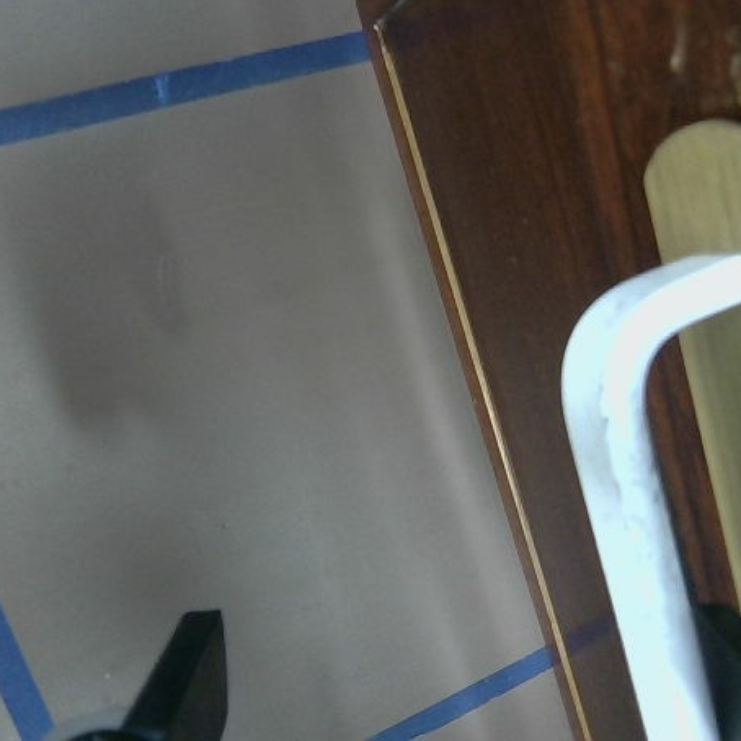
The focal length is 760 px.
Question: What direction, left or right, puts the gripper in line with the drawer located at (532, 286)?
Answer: right

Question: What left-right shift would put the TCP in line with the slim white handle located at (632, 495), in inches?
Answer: right by 1.1in

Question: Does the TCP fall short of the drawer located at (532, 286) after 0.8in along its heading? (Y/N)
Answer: Y

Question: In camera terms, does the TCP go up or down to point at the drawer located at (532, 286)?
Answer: up

